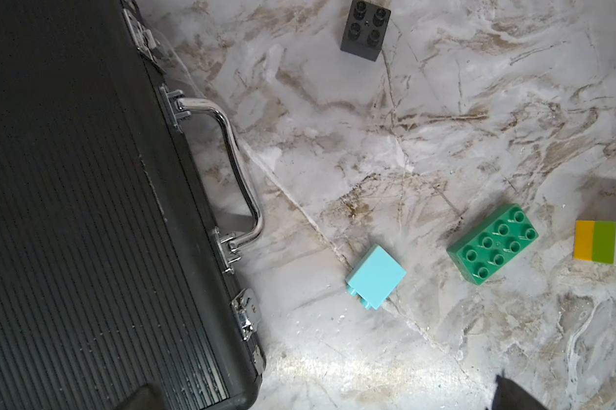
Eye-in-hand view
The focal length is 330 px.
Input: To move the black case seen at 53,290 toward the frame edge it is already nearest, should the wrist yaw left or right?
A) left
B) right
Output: B
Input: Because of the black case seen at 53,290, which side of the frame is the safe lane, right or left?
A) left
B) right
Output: B
